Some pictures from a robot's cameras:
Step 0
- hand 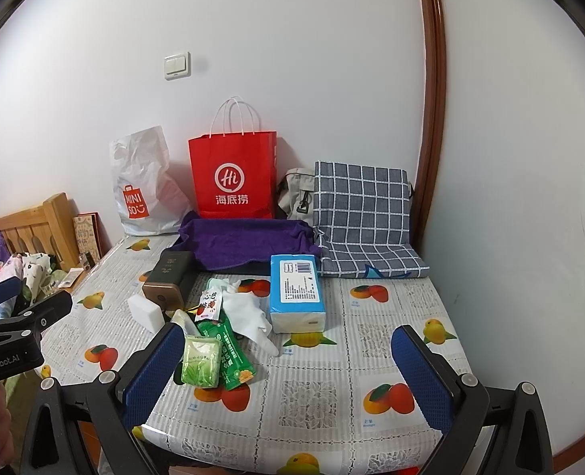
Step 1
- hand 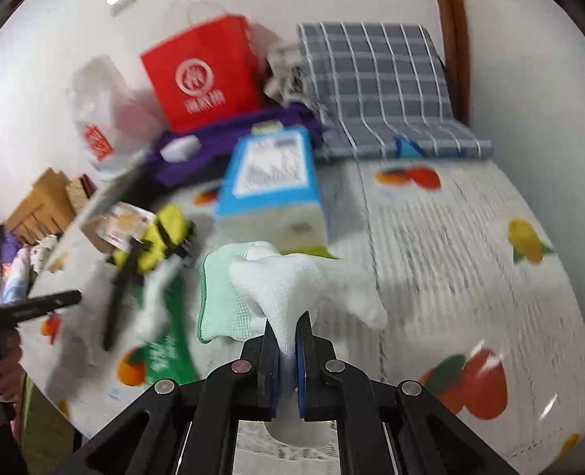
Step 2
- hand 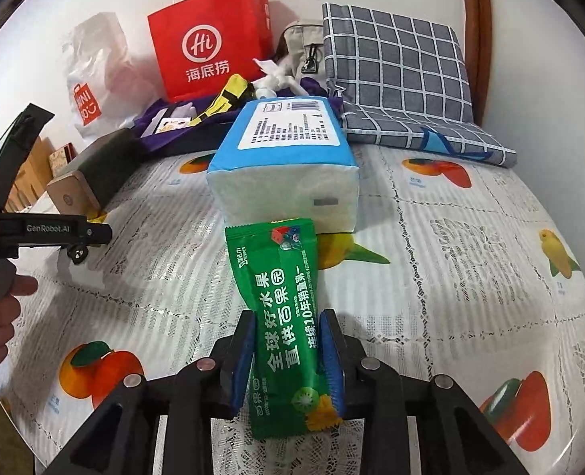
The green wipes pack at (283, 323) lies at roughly 4 inches from the camera.
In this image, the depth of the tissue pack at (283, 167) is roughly 5 inches.
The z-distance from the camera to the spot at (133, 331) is 5 inches.
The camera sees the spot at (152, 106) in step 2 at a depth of 17 inches.
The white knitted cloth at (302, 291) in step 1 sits 5 inches from the camera.
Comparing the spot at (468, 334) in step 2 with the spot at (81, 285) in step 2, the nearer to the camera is the spot at (468, 334) in step 2.
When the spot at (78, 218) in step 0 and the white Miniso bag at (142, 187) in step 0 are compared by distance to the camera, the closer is the white Miniso bag at (142, 187) in step 0.
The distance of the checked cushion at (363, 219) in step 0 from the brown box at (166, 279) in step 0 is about 19 inches.
